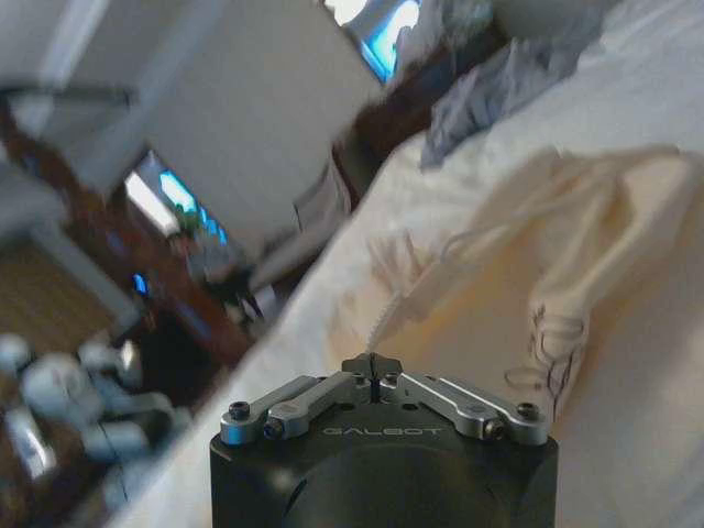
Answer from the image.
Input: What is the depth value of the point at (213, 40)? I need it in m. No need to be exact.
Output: Around 3.72 metres.
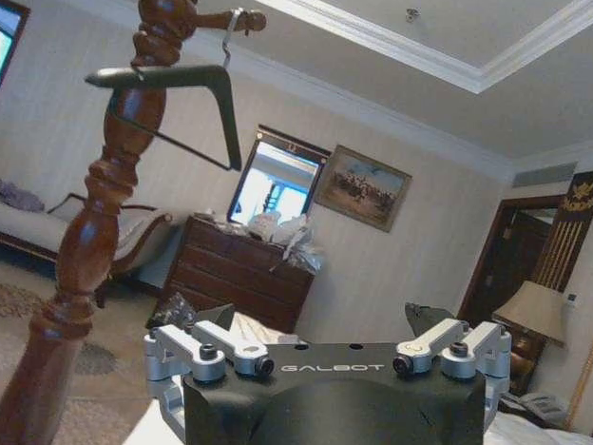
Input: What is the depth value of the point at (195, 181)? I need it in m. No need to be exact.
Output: Around 3.58 metres.
